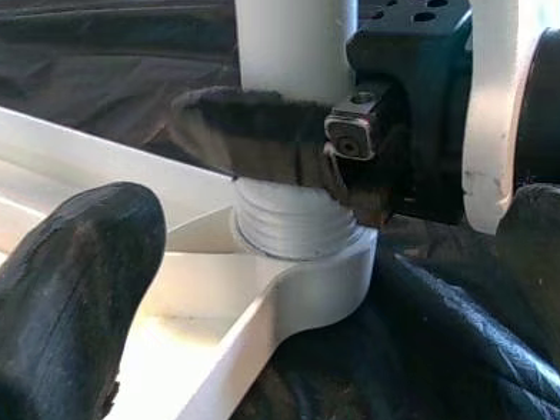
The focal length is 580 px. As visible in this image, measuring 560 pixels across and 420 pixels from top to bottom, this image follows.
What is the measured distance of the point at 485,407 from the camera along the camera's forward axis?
18.1cm

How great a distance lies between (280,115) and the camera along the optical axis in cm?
15.6

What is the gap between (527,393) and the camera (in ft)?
0.60

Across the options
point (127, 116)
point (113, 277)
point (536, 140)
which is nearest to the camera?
point (113, 277)

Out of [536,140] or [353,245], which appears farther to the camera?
[353,245]

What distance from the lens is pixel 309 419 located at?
185mm

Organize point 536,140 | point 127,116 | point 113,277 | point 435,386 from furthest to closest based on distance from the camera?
point 127,116 → point 435,386 → point 536,140 → point 113,277

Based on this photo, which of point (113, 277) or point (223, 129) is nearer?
point (113, 277)

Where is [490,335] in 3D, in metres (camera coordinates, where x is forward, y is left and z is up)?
(0.200, -0.071, -0.042)

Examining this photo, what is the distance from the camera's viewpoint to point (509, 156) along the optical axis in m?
0.13

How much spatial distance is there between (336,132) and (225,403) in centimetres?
8.8

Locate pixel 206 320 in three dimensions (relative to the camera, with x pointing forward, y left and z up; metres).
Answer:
(0.208, 0.026, -0.038)

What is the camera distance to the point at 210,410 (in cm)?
16.9

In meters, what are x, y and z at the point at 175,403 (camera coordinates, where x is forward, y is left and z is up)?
(0.155, 0.027, -0.050)

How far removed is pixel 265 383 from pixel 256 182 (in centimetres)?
6.7

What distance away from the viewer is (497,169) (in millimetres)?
128

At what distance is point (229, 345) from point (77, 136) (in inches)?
5.31

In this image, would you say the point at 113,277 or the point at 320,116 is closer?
the point at 113,277

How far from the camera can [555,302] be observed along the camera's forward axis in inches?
3.47

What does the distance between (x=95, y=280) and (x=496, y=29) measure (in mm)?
95

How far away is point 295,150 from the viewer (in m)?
0.16

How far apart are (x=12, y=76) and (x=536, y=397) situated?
1.234 feet

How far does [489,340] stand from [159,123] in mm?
220
